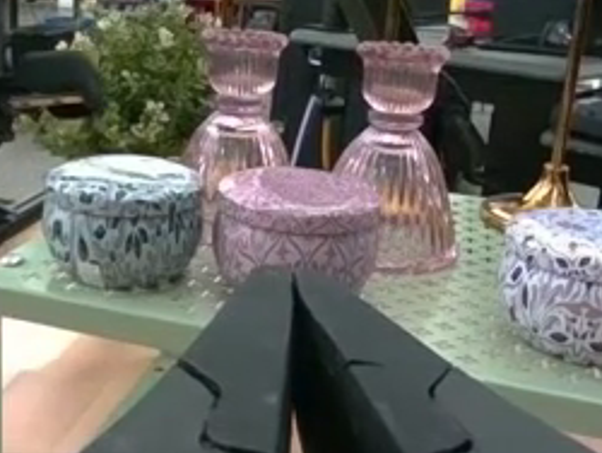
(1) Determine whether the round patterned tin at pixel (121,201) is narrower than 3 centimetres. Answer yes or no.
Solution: no
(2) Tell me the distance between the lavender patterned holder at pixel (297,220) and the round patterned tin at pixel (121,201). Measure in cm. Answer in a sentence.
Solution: The lavender patterned holder at pixel (297,220) and the round patterned tin at pixel (121,201) are 7.0 centimetres apart.
